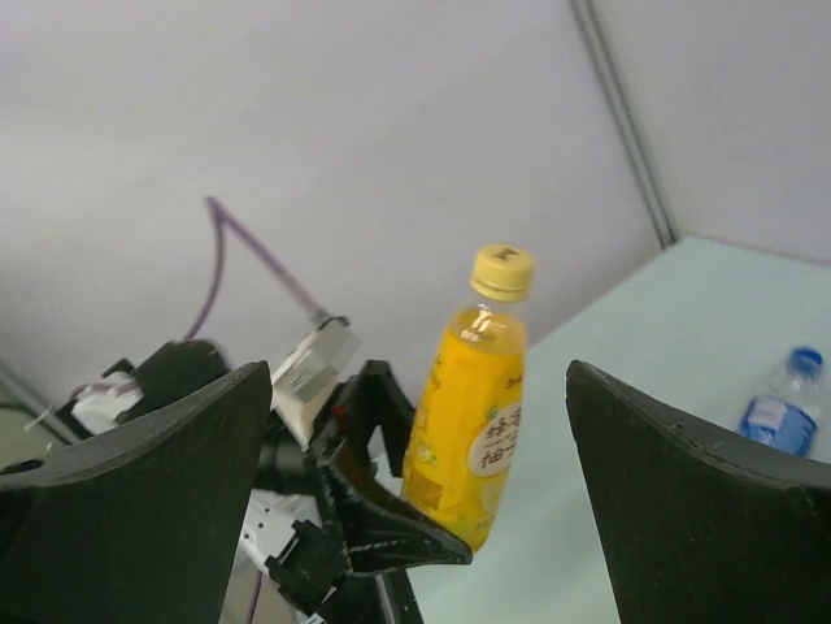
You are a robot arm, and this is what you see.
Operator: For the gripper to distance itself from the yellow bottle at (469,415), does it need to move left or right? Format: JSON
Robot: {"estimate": "left"}
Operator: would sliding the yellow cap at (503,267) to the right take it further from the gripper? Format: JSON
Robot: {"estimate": true}
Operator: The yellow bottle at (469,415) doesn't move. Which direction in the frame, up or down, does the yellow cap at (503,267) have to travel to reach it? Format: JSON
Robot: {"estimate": "down"}
